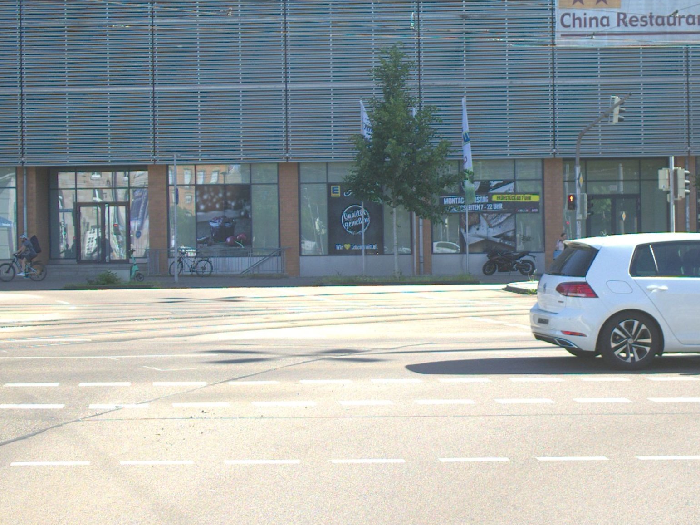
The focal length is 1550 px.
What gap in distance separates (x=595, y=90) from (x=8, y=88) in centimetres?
2368

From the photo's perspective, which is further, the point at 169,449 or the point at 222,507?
the point at 169,449

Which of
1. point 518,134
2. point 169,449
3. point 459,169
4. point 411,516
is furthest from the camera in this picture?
point 518,134

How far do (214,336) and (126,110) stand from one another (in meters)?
42.7

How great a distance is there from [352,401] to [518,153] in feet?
163

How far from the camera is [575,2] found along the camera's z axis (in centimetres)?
6194

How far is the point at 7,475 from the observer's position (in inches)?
385

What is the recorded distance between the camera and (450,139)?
62259mm

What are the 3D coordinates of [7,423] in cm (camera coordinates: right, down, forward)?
(-266, 124, 1211)

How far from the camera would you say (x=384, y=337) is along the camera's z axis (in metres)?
21.0

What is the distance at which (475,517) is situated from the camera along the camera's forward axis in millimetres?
8493

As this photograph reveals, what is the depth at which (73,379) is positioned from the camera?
15382 millimetres

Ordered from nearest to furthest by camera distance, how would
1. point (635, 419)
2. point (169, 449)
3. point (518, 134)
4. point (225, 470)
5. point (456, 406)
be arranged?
point (225, 470) → point (169, 449) → point (635, 419) → point (456, 406) → point (518, 134)

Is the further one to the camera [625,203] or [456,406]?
[625,203]

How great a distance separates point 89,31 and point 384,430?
175 feet

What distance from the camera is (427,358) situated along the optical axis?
17.6 meters

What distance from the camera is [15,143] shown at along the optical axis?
63139 millimetres

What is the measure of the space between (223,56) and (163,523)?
2186 inches

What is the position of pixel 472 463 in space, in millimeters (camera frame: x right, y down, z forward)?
(806, 1317, 10264)

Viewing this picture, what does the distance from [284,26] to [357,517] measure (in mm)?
55253

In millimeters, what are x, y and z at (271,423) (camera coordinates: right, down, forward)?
(-610, 1243, 12133)

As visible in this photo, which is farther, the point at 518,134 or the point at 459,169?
the point at 518,134

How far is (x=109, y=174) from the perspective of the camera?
65.7 meters
